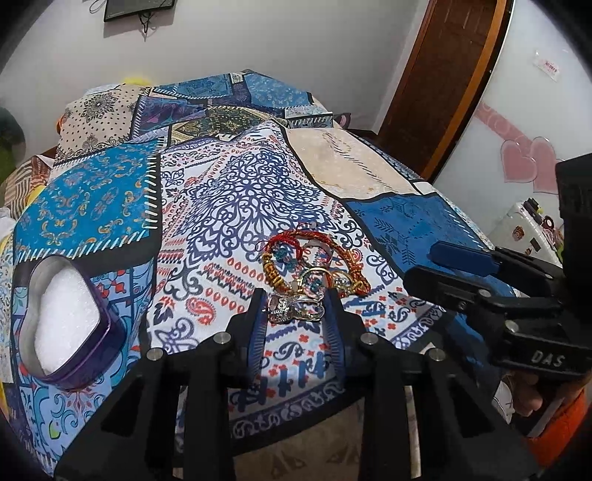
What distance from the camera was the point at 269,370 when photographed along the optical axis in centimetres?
9.7

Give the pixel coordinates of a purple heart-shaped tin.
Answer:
[67,326]

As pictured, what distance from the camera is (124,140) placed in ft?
1.17

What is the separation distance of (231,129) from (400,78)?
200.3 centimetres

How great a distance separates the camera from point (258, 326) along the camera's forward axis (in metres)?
0.09

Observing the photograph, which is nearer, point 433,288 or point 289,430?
point 289,430

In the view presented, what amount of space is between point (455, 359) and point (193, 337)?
0.478 feet

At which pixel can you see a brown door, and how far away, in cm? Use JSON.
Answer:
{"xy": [455, 74], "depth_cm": 103.0}

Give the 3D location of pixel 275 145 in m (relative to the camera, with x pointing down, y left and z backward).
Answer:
(-0.101, 0.023, -0.230)

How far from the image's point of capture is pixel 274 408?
0.266 ft

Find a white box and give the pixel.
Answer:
(525, 229)

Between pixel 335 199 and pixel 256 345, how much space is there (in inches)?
5.78

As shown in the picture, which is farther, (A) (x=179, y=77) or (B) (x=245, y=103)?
(A) (x=179, y=77)

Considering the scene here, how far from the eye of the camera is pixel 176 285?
0.383 feet

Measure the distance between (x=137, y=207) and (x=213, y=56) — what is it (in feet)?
4.37

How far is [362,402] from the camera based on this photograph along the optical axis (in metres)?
0.08

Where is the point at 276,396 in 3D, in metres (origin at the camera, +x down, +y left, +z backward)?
(0.072, 0.009, -0.086)

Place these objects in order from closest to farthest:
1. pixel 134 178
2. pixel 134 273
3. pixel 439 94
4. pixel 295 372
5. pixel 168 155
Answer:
pixel 295 372
pixel 134 273
pixel 134 178
pixel 168 155
pixel 439 94

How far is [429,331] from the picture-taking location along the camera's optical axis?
4.25 inches

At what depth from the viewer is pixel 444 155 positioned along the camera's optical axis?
962 millimetres
